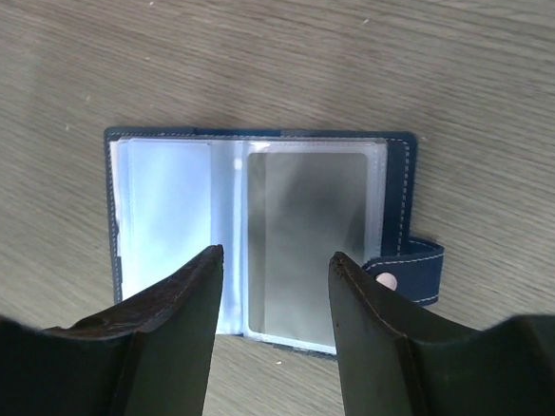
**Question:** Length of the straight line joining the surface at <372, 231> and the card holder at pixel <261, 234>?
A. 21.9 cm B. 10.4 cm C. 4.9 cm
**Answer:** C

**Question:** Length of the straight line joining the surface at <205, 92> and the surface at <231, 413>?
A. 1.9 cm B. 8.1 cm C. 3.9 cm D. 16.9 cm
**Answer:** D

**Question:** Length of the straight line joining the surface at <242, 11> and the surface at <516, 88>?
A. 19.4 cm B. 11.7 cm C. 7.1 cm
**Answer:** B

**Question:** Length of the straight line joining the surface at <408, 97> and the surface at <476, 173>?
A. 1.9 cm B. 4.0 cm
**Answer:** B

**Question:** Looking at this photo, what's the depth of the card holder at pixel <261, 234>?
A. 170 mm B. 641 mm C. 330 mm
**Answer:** A

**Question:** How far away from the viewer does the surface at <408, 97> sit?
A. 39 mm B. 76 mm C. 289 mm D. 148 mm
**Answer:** D

